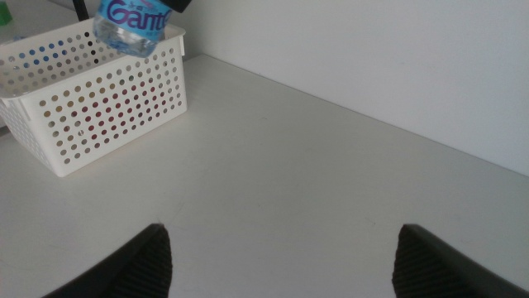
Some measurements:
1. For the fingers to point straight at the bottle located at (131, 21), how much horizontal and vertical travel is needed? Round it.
left: 14 centimeters; up: 6 centimeters
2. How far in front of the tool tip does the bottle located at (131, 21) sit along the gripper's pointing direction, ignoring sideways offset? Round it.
28 centimeters
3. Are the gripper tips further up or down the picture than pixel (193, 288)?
up
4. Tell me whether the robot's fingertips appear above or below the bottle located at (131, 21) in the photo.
below
